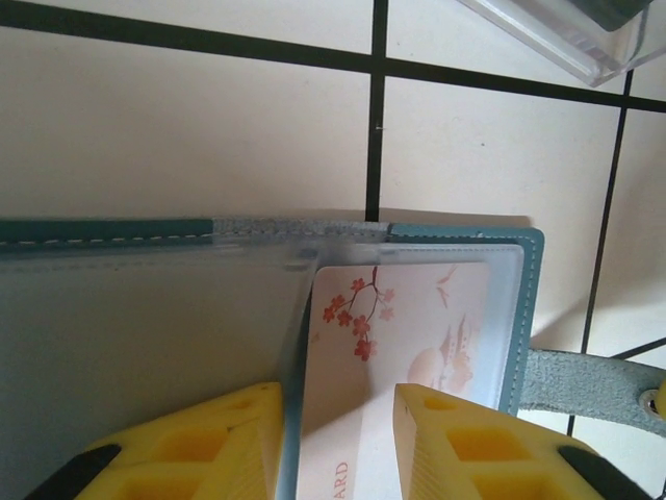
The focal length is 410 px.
What's the camera's distance to point x=50, y=142? In cm, please.
6.8
Note to self: check how much farther point x=587, y=249 is from the camera than point x=351, y=134. In cm, please.
5.2
For this image, determine the depth of the pale pink credit card at x=416, y=333. In cm, please.
10.6
Given point x=509, y=340 and point x=319, y=368, return the one closer to the camera.
point x=319, y=368
